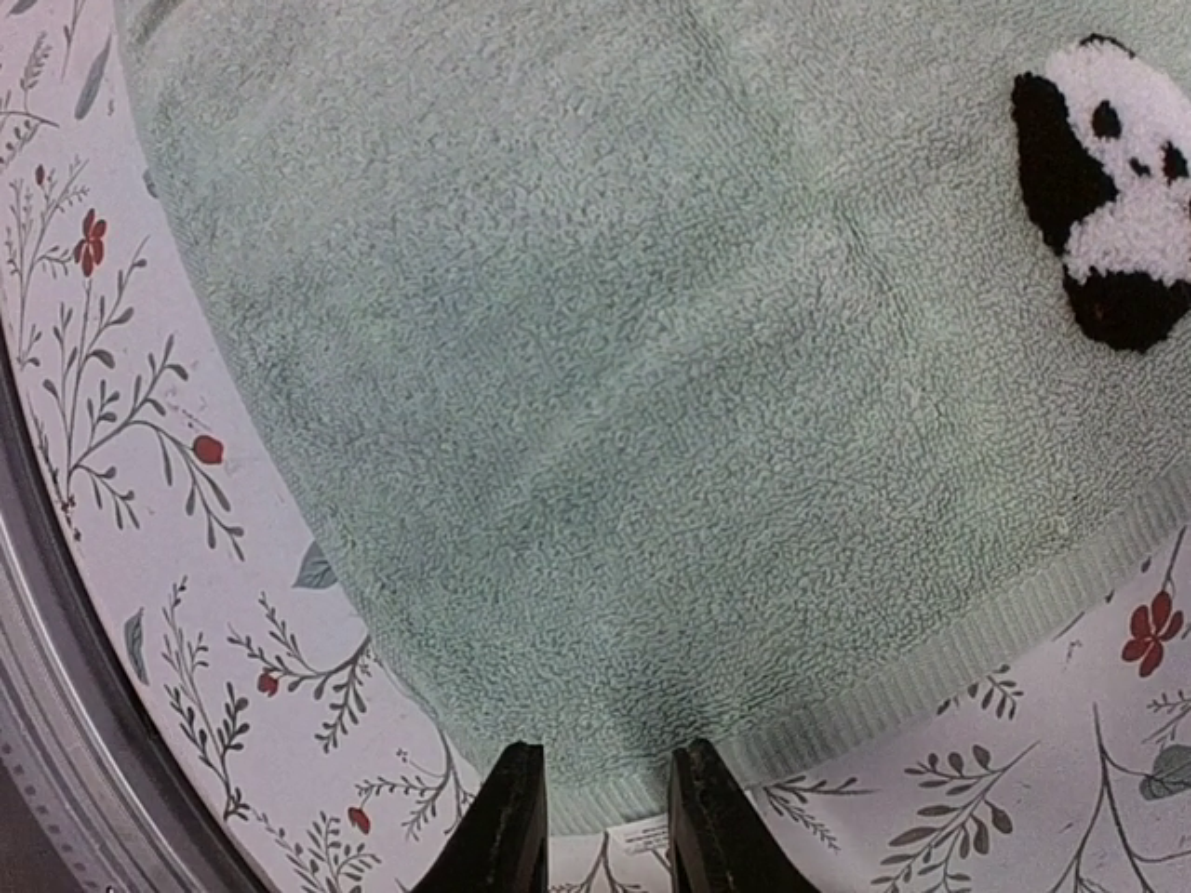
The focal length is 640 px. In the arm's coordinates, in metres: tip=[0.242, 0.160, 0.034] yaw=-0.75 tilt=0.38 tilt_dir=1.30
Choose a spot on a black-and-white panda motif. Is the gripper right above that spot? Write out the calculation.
Black-and-white panda motif: at (1106, 119)
Spot straight below the gripper: (629, 690)
Error right in the picture ≈ 0.097 m
Error up in the picture ≈ 0.113 m
Picture right, in the arm's axes = (cos(yaw), sin(yaw)) = (cos(-0.75), sin(-0.75)) = (0.732, -0.682)
Picture up, in the arm's axes = (-sin(yaw), cos(yaw)) = (0.682, 0.732)
Move = error right × picture right + error up × picture up = 0.097 × (0.732, -0.682) + 0.113 × (0.682, 0.732) = (0.148, 0.017) m
New position = tip + move = (0.242, 0.160) + (0.148, 0.017) = (0.390, 0.177) m
Length of the move = √(0.148² + 0.017²) = 0.149 m
Lined up (within 0.02 m)? 0.149 ≥ 0.02, so no
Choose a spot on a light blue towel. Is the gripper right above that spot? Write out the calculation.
Light blue towel: at (693, 400)
Spot straight below the gripper: (629, 690)
Error right in the picture ≈ 0.012 m
Error up in the picture ≈ 0.056 m
Picture right, in the arm's axes = (cos(yaw), sin(yaw)) = (cos(-0.75), sin(-0.75)) = (0.732, -0.682)
Picture up, in the arm's axes = (-sin(yaw), cos(yaw)) = (0.682, 0.732)
Move = error right × picture right + error up × picture up = 0.012 × (0.732, -0.682) + 0.056 × (0.682, 0.732) = (0.047, 0.033) m
New position = tip + move = (0.242, 0.160) + (0.047, 0.033) = (0.289, 0.193) m
Length of the move = √(0.047² + 0.033²) = 0.057 m
Lined up (within 0.02 m)? 0.057 ≥ 0.02, so no
